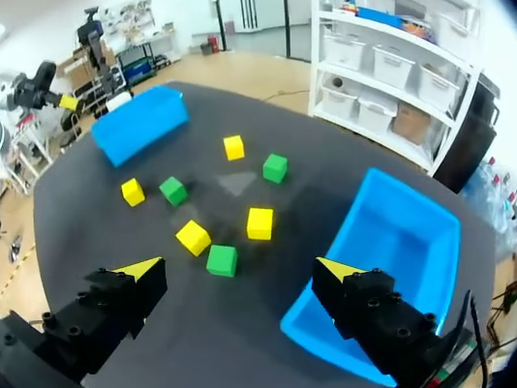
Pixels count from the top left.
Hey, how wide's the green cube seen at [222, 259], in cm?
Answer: 3.4 cm.
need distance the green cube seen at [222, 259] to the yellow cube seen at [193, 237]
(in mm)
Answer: 50 mm.
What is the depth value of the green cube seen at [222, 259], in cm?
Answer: 22.5 cm.
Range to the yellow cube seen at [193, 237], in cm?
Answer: 24.8 cm.
